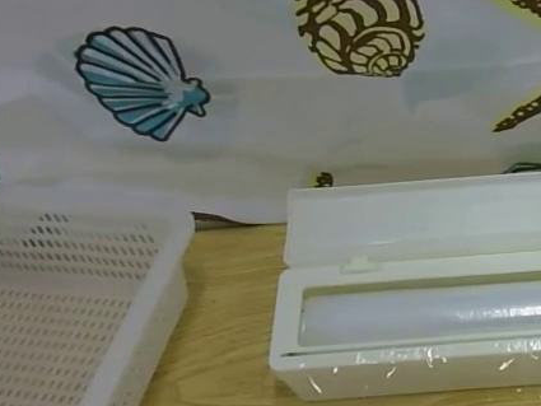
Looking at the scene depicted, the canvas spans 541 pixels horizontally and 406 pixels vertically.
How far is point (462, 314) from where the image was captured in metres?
0.457

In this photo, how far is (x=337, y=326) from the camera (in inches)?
19.10

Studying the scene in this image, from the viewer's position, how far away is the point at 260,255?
64.0cm

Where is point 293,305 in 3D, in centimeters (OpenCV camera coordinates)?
(1.7, 8.1, 49.5)

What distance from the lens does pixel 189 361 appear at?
578mm

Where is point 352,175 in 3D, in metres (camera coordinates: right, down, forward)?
(0.072, -0.027, 0.610)

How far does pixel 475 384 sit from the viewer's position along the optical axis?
44.4 cm

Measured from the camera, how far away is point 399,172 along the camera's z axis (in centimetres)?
59.2

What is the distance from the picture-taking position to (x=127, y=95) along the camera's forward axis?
562 mm

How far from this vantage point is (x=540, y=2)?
0.418m

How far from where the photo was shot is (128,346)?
0.480 metres
